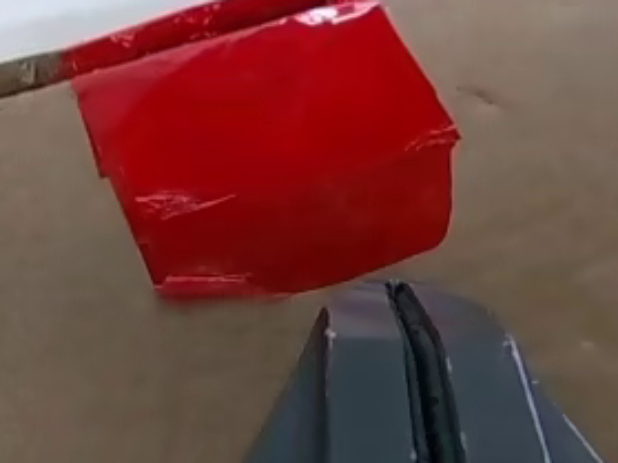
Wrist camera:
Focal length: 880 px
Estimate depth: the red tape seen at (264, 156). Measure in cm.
The camera is 11.2 centimeters from the red tape seen at (264, 156).
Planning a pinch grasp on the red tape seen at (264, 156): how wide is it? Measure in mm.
Approximately 45 millimeters.
